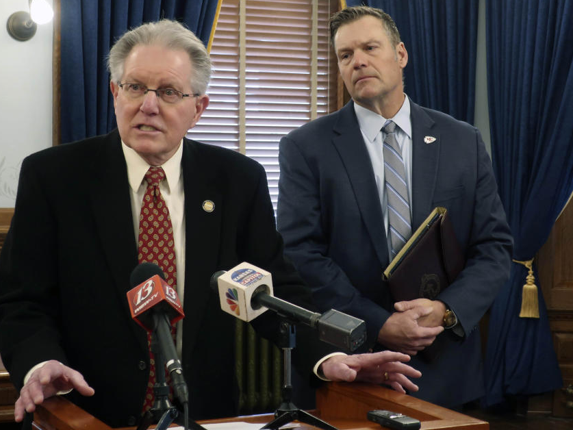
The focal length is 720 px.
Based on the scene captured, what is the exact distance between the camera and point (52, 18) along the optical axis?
3.41 metres

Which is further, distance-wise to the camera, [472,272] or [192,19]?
[192,19]

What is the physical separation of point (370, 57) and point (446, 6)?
2000 millimetres

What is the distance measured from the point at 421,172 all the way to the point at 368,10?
538 millimetres

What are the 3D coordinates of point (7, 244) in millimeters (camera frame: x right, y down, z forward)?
(-603, 64, 1549)

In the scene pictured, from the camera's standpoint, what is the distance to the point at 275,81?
4.04 m

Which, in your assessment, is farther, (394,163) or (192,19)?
(192,19)

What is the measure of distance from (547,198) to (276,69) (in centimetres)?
164

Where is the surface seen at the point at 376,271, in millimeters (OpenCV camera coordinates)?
(269, 168, 2150)

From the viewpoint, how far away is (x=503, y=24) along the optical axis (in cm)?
402

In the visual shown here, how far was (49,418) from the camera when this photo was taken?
4.11ft

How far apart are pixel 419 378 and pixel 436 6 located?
8.38 ft

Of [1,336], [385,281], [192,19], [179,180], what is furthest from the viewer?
[192,19]

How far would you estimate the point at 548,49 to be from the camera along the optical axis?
3939mm

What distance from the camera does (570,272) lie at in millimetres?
4054

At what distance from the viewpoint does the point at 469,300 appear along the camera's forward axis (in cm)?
209

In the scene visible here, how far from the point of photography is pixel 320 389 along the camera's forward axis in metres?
1.49

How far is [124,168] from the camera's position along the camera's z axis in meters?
1.65

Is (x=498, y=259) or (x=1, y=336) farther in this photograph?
(x=498, y=259)

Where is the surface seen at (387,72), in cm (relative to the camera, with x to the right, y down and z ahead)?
(31, -44, 224)

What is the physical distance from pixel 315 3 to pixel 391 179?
2.18m

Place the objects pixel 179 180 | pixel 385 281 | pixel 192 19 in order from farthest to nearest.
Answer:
pixel 192 19 → pixel 385 281 → pixel 179 180

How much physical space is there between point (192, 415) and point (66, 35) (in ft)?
7.95
